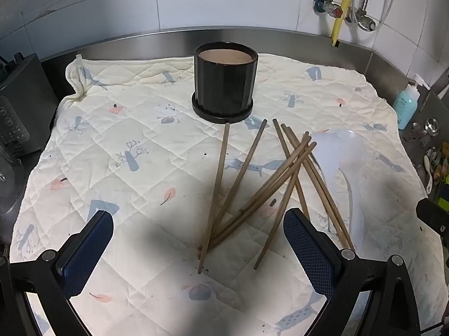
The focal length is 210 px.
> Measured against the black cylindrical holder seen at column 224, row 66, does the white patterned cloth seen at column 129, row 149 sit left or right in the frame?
Left
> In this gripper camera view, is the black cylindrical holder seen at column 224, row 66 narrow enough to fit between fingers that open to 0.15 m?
Yes
